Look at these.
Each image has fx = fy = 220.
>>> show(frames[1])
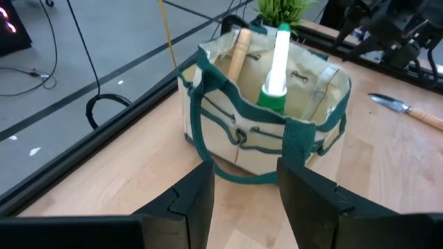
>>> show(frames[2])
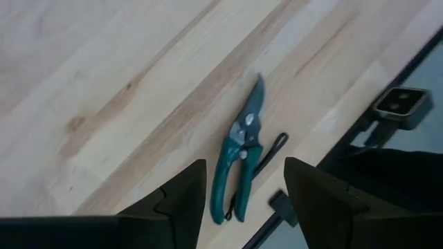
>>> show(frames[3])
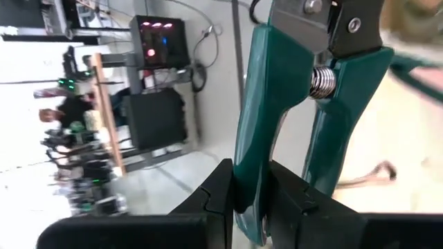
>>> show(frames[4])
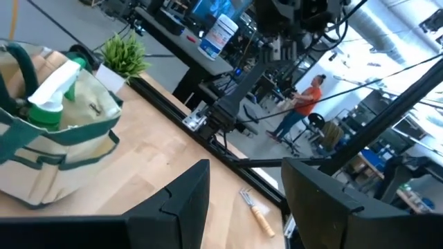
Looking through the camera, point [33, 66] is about twenty-eight centimetres away.
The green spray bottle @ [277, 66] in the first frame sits twenty-two centimetres from the camera.
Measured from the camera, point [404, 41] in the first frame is thirty-five centimetres away.
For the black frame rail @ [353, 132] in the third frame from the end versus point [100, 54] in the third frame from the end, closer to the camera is point [100, 54] in the third frame from the end.
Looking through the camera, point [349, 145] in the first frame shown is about thirty-eight centimetres away.
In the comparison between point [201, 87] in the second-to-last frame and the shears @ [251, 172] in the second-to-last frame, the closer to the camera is the shears @ [251, 172] in the second-to-last frame.
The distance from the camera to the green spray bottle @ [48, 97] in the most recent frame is twenty-five centimetres.
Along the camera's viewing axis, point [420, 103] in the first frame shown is forty-nine centimetres out.
